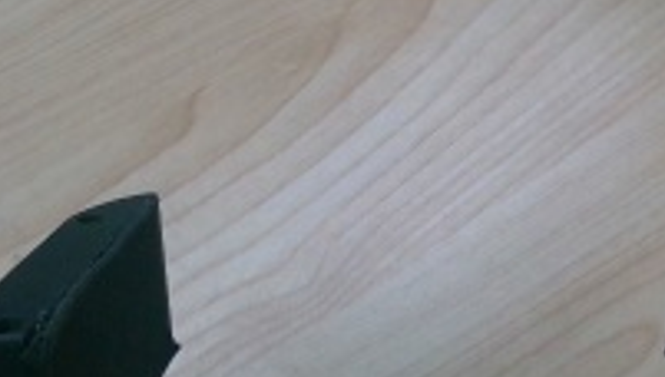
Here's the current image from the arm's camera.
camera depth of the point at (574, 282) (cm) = 16.8
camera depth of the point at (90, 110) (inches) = 8.6
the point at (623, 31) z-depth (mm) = 211
